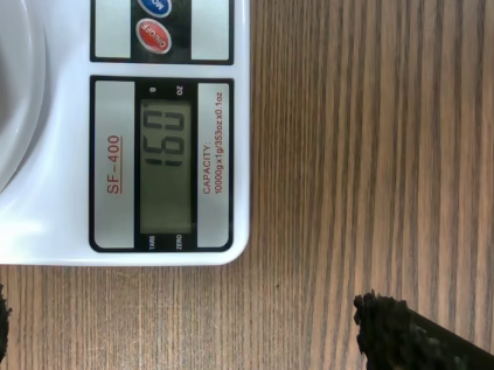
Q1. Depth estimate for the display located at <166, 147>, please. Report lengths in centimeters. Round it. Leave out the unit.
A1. 15

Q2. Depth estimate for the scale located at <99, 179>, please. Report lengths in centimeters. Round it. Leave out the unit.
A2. 15

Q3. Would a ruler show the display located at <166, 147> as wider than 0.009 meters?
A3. yes

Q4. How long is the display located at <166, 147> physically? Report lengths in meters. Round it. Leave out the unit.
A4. 0.05

